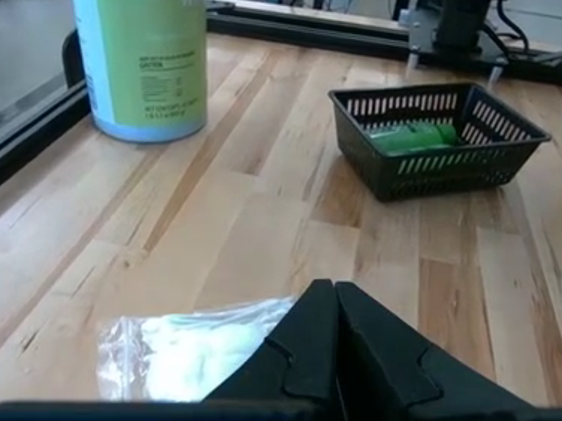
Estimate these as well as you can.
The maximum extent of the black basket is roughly 16.8 cm.
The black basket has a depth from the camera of 39.0 cm.
